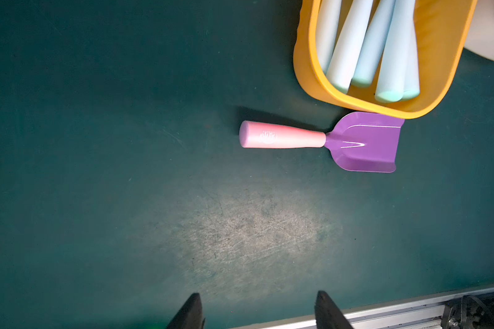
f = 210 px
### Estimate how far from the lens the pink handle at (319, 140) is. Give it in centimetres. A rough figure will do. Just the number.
24

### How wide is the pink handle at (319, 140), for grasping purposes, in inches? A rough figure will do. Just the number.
1

